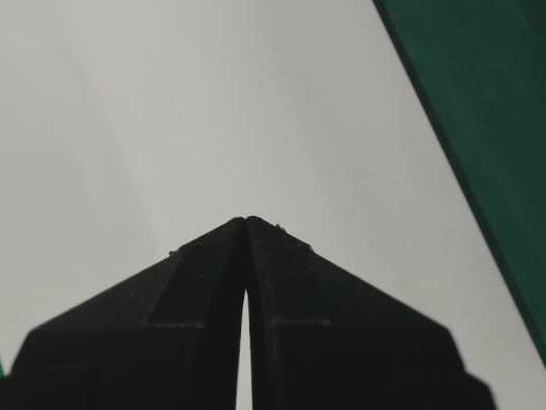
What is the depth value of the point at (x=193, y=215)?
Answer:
32.1 centimeters
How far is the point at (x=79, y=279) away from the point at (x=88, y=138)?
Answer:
6.9 centimeters
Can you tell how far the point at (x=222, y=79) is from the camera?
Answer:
33.9 centimeters
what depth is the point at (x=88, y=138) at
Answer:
33.1 centimeters
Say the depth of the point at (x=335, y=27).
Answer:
34.4 centimeters
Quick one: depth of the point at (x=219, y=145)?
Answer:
33.0 centimeters
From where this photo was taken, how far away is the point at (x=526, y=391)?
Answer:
30.4 centimeters
